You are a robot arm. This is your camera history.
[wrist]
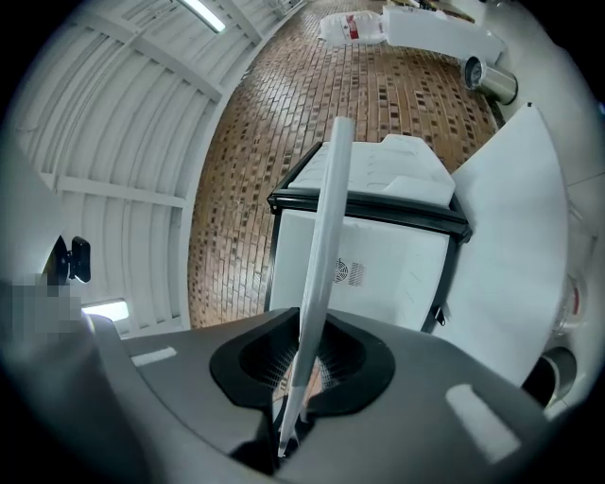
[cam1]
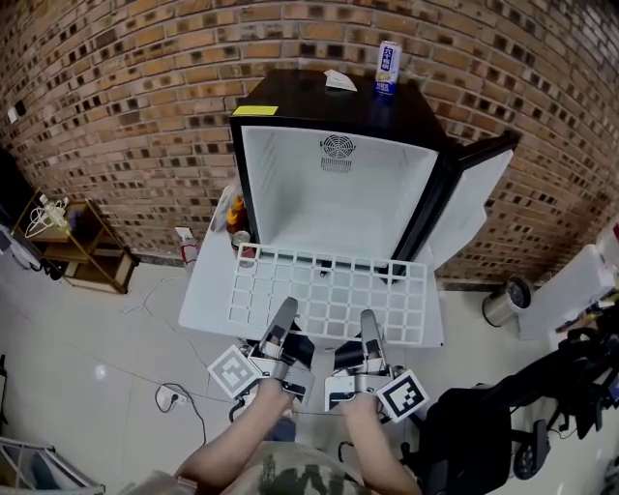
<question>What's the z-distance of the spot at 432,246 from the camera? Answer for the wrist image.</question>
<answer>280 mm</answer>
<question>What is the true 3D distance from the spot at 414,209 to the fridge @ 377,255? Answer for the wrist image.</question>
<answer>277 mm</answer>
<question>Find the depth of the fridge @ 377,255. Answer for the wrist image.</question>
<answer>475 mm</answer>
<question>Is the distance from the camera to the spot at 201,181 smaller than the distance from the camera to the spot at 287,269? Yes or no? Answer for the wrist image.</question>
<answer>No</answer>
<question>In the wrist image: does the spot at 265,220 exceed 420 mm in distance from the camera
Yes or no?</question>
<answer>Yes</answer>
